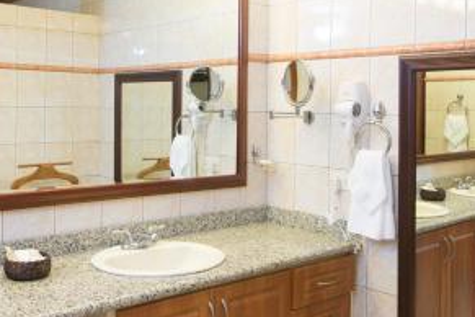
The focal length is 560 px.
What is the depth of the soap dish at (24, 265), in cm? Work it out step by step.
Edge pixels: (4, 273), (51, 261)
Actual size ≈ 15.8 cm
Apparent size = √((51 - 4)² + (273 - 261)²) = 49 px
Distance from the camera = focal length × actual size / apparent size = 560 × 15.8 / 49 = 180.6 cm
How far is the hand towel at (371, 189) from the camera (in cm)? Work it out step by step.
Edge pixels: (371, 149), (371, 240)
Actual size ≈ 37.4 cm
Apparent size = 240 - 149 = 91 px
Distance from the camera = focal length × actual size / apparent size = 560 × 37.4 / 91 = 230.2 cm
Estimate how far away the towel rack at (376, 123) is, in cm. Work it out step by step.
Edge pixels: (384, 104), (384, 151)
Actual size ≈ 20.0 cm
Apparent size = 151 - 104 = 47 px
Distance from the camera = focal length × actual size / apparent size = 560 × 20.0 / 47 = 238.3 cm
